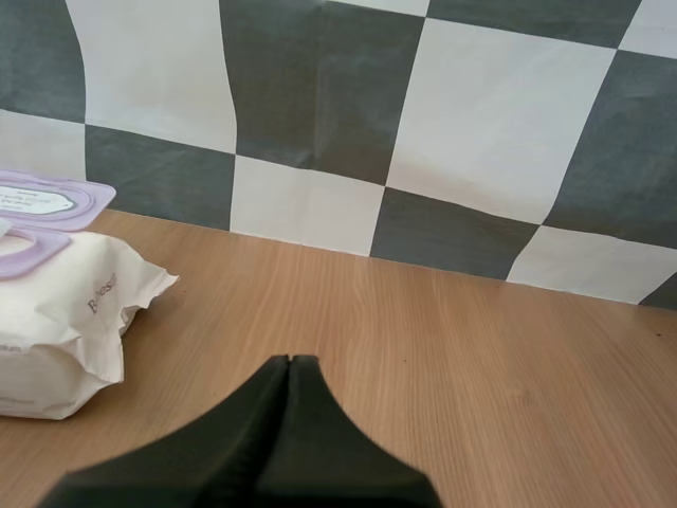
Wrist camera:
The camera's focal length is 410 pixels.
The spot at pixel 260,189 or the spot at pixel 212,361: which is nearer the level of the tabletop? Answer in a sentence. Of the spot at pixel 260,189 and the spot at pixel 212,361, the spot at pixel 212,361 is lower.
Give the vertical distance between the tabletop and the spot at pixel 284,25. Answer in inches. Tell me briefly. The spot at pixel 284,25 is 8.4 inches above the tabletop.
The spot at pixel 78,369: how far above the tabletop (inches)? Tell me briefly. The spot at pixel 78,369 is 1.7 inches above the tabletop.
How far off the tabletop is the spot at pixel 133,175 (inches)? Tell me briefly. The spot at pixel 133,175 is 1.8 inches above the tabletop.
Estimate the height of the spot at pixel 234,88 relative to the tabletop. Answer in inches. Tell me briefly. The spot at pixel 234,88 is 6.1 inches above the tabletop.
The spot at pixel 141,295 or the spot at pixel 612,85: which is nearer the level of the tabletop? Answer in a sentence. Of the spot at pixel 141,295 and the spot at pixel 612,85, the spot at pixel 141,295 is lower.
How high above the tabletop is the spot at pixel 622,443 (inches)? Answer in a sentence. Relative to the tabletop, the height of the spot at pixel 622,443 is 0.0 inches.
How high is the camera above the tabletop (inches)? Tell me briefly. The camera is 9.2 inches above the tabletop.
